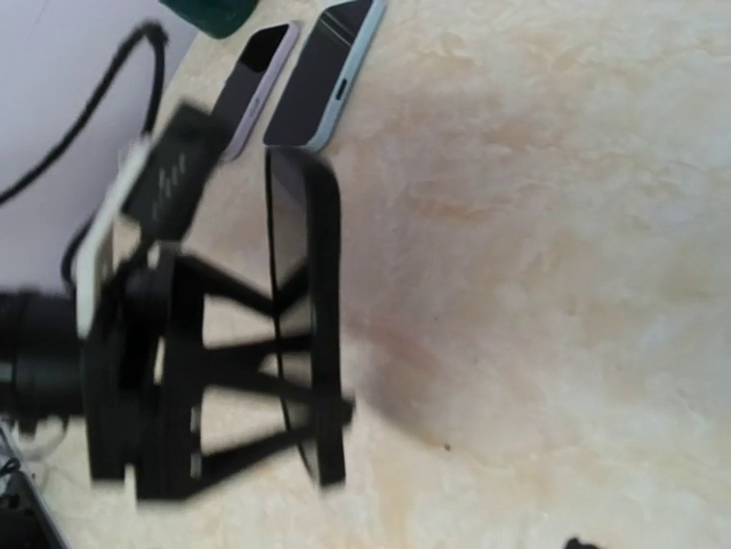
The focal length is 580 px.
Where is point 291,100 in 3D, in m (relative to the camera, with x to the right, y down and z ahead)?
(-0.057, -0.146, 0.475)

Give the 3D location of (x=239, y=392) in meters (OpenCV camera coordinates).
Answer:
(-0.043, 0.042, 0.202)

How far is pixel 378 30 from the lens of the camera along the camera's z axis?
1.496 ft

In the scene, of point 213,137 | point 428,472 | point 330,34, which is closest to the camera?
point 213,137

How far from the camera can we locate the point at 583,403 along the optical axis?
251 millimetres

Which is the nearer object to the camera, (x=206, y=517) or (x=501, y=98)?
(x=501, y=98)

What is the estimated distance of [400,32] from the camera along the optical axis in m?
0.437

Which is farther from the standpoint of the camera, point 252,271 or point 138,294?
point 252,271

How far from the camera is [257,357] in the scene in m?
0.291

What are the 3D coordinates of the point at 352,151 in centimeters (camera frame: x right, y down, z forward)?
(-0.6, -9.0, 41.9)

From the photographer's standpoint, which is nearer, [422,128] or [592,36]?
[592,36]

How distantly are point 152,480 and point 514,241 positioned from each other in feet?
0.695

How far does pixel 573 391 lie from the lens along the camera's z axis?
256 millimetres

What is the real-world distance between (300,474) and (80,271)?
0.196m

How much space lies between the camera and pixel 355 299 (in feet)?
1.189

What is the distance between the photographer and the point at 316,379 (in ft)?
0.734

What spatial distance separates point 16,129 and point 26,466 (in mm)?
394

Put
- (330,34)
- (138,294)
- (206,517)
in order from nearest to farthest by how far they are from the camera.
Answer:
1. (138,294)
2. (206,517)
3. (330,34)

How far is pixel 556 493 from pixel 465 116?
0.759ft

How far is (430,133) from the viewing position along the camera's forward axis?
375 millimetres

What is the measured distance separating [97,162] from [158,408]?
60.4cm

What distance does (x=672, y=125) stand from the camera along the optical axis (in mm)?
269
